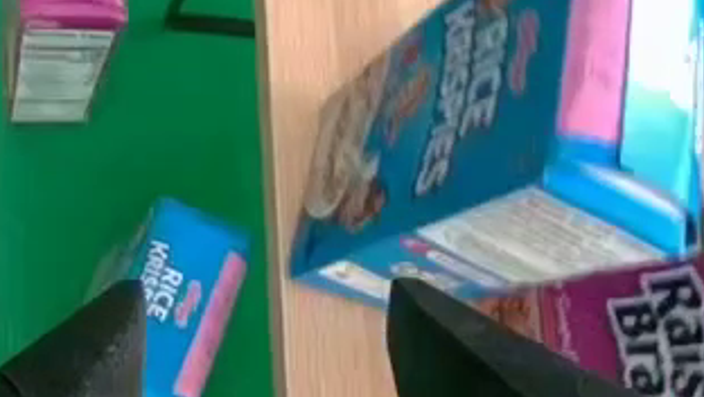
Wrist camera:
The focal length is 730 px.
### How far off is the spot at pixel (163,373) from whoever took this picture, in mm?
Approximately 246 mm.

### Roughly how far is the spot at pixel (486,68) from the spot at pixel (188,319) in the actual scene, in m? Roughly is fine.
Estimated: 0.13 m.

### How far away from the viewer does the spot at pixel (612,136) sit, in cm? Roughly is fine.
It's 15 cm away.

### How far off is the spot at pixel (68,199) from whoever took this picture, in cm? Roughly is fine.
The depth is 36 cm.

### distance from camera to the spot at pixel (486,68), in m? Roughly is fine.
Its depth is about 0.18 m.

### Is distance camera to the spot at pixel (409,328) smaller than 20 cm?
yep

